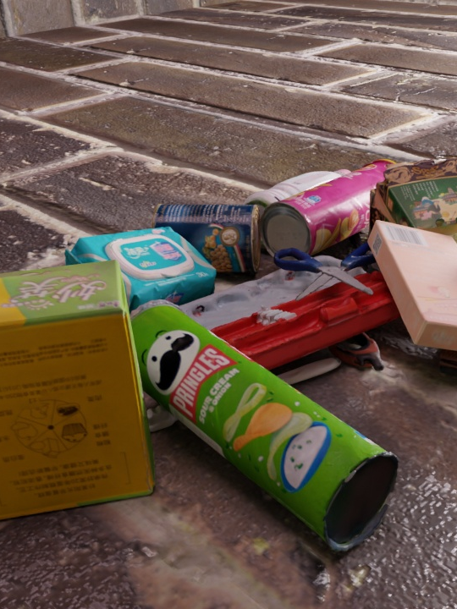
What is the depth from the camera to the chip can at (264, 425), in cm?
54.9
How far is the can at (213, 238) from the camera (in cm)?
85.0
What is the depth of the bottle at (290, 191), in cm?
95.7
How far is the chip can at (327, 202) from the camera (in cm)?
88.3
